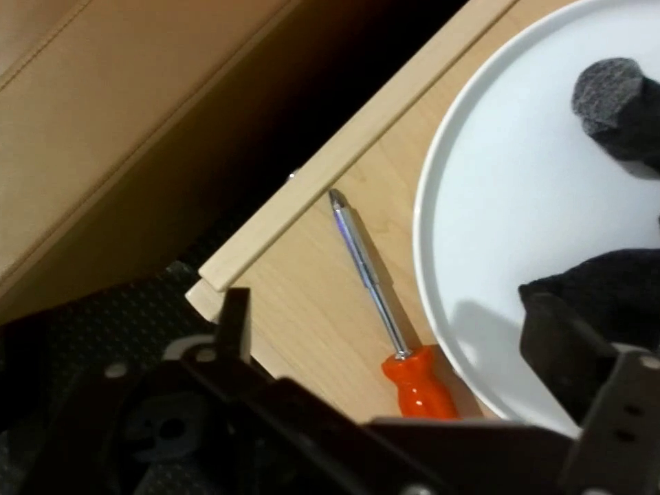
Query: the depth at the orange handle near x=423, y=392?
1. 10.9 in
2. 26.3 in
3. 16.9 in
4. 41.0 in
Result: 1.
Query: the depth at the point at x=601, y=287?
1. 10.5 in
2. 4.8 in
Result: 1.
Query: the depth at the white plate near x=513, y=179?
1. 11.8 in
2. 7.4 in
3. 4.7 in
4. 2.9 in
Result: 1.
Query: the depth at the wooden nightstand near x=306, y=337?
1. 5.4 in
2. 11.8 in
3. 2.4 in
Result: 2.
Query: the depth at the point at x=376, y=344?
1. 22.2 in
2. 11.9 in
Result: 2.
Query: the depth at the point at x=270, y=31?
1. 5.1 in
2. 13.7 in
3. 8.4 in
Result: 2.
